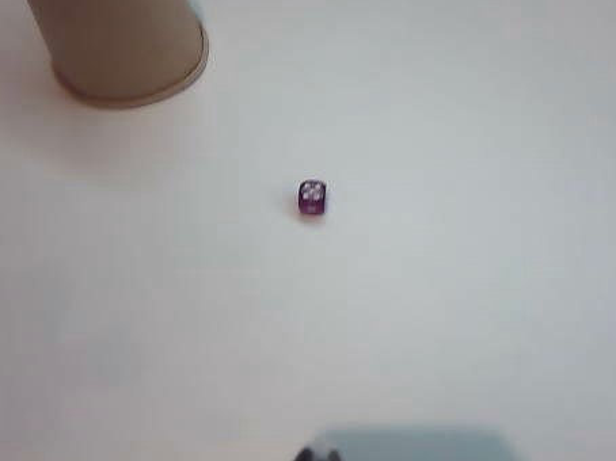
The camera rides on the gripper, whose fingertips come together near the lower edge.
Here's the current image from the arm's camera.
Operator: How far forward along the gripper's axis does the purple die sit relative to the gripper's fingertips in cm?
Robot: About 18 cm.
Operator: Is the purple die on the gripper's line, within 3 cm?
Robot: No
